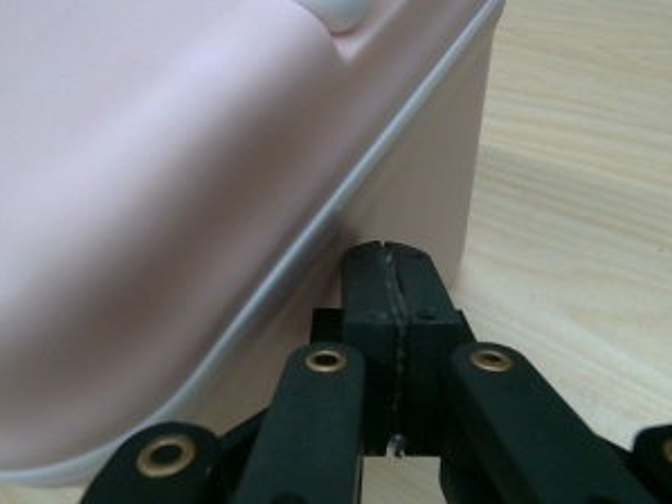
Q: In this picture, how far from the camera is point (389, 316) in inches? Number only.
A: 3.1
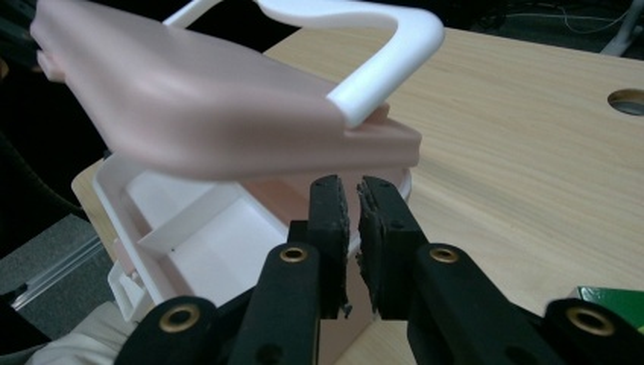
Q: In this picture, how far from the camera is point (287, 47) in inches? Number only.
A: 24.8
